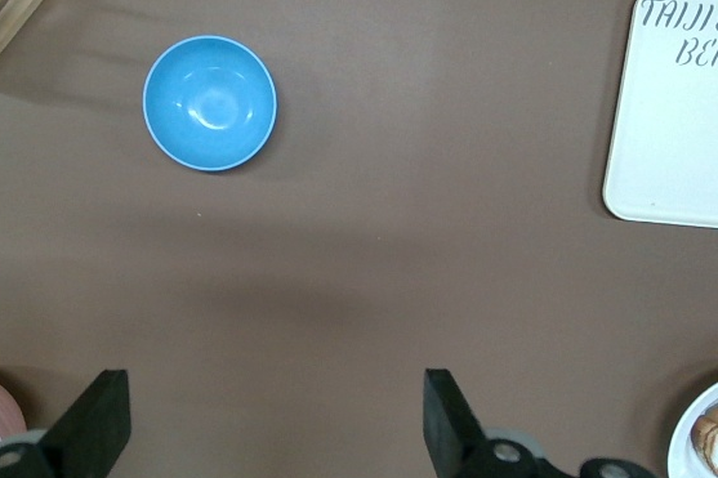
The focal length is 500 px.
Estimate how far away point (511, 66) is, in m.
0.553
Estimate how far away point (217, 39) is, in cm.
49.8
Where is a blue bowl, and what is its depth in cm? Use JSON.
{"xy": [209, 95], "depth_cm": 53.9}
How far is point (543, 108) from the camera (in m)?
0.559
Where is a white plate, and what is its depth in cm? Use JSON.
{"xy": [661, 172], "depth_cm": 56.7}
